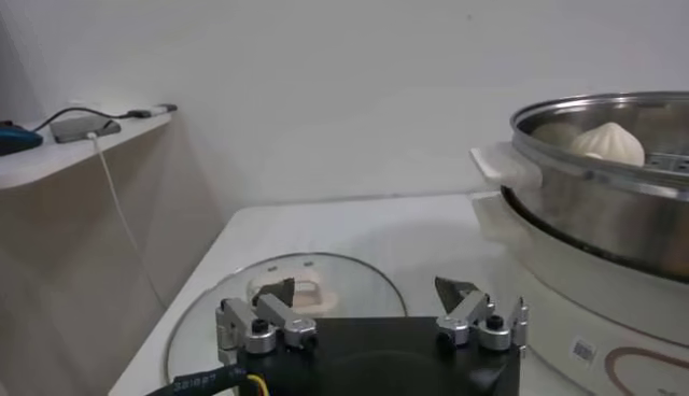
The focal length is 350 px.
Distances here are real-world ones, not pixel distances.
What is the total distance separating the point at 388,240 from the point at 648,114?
0.374 meters

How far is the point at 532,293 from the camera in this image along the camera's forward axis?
0.336 m

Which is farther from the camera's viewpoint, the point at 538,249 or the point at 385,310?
the point at 385,310

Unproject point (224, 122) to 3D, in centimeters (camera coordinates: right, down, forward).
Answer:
(-23.9, -15.3, 68.2)

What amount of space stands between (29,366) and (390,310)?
1.150 m

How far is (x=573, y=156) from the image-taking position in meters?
0.256

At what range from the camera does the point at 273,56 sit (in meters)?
0.630

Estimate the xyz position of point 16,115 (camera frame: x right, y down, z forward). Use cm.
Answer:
(-65.8, -17.0, 69.6)

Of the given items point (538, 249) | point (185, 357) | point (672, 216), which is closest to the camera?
point (672, 216)

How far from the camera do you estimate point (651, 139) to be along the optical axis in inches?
16.43

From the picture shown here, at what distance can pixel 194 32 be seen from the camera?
2.031 feet

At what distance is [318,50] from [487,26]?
11.44 inches

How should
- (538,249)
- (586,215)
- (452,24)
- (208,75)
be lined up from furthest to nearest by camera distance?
(208,75) → (452,24) → (538,249) → (586,215)

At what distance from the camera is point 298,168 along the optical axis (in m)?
0.715

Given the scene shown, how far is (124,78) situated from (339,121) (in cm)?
41.2

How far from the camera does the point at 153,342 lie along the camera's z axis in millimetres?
433

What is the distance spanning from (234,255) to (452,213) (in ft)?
1.279

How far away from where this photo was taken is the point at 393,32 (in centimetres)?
60.4

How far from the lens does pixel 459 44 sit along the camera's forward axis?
60.7 centimetres

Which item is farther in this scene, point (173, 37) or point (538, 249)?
point (173, 37)

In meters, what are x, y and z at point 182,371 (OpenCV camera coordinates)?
(-0.181, 0.186, 0.383)

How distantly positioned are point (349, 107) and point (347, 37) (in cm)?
11.9
